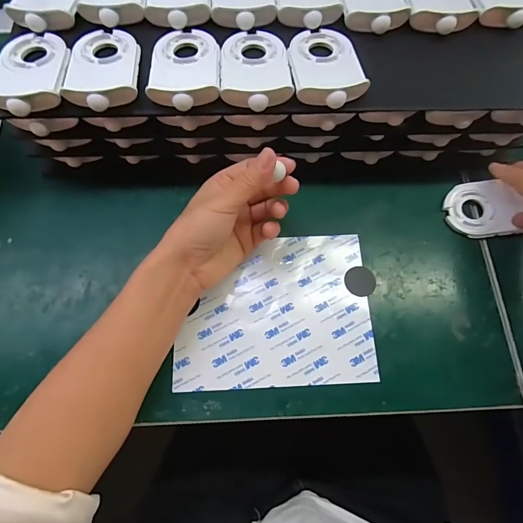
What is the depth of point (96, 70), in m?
0.305
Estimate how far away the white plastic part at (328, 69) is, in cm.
31.0
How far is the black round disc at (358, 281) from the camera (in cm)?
34.3
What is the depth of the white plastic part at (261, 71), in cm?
31.2
